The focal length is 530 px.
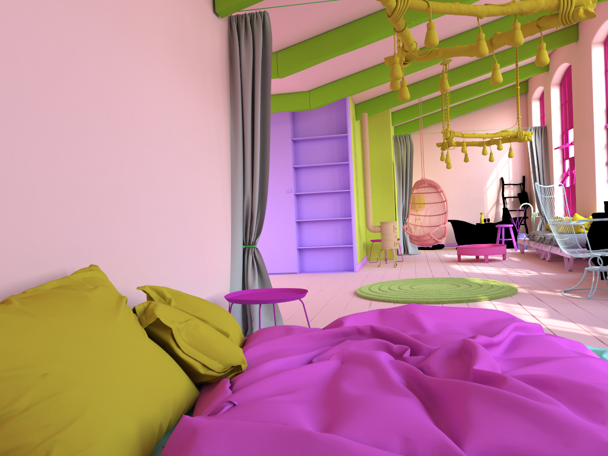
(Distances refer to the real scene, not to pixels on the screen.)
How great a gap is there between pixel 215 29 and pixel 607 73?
281 inches

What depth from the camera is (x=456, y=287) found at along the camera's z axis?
6340mm

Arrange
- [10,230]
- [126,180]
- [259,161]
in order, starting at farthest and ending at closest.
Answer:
[259,161] → [126,180] → [10,230]

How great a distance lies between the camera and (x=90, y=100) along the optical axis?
2.53 metres

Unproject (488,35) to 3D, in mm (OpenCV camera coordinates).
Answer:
(2676, -2875, 7617)

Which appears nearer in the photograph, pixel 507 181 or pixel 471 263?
pixel 471 263

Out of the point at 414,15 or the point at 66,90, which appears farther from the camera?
the point at 414,15

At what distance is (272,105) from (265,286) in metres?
4.53

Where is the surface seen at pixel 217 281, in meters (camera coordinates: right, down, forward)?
(-0.67, 0.37, 4.05)

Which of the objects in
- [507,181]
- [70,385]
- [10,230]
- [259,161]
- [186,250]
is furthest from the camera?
[507,181]

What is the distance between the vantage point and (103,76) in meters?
2.64

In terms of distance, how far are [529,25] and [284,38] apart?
2713 millimetres

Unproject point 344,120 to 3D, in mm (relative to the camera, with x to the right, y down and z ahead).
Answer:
(693, -1959, 9110)

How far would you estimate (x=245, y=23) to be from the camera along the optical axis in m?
4.57

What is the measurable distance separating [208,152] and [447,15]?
4.38 m

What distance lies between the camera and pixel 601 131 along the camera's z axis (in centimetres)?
865

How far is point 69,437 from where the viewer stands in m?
1.40

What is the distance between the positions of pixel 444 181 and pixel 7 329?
13.3 m

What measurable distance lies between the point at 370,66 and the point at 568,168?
18.5 feet

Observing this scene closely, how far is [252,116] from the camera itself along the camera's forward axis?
15.2 ft

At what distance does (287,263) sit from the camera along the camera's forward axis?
9153mm

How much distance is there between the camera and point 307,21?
5.61 metres

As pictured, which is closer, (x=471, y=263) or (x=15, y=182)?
(x=15, y=182)
